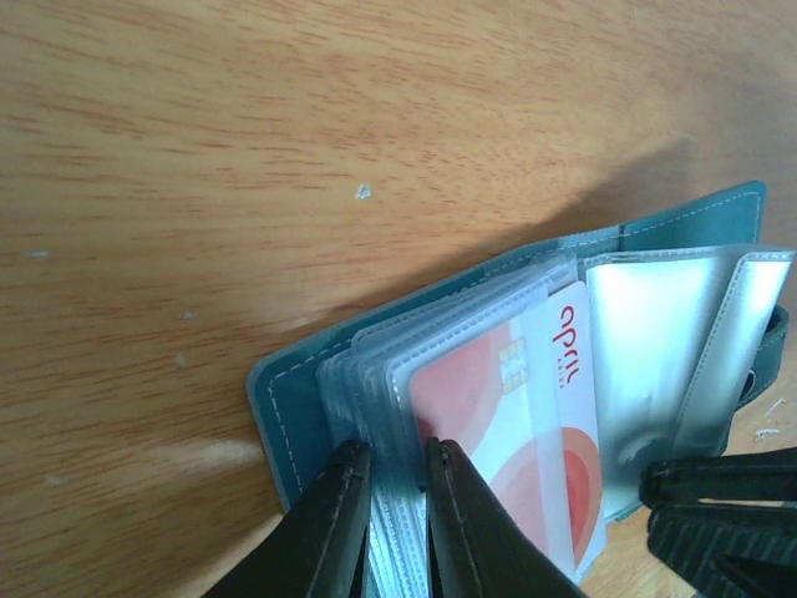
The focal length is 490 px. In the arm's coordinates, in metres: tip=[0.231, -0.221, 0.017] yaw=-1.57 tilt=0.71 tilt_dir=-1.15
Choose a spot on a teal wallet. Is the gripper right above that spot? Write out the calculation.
Teal wallet: at (726, 217)
Going straight down, the gripper lands at: (397, 468)
Offset right in the image ≈ 0.108 m
Offset up in the image ≈ 0.048 m
Image right, in the arm's axes = (cos(yaw), sin(yaw)) = (cos(-1.57), sin(-1.57)) = (0.001, -1.000)
Image up, in the arm's axes = (-sin(yaw), cos(yaw)) = (1.000, 0.001)
Move = offset right × image right + offset up × image up = 0.108 × (0.001, -1.000) + 0.048 × (1.000, 0.001) = (0.048, -0.108) m
Target = tip + move = (0.231, -0.221) + (0.048, -0.108) = (0.279, -0.329) m
Length of the move = √(0.048² + (-0.108)²) = 0.118 m
Lined up (within 0.02 m)? 0.118 ≥ 0.02, so no
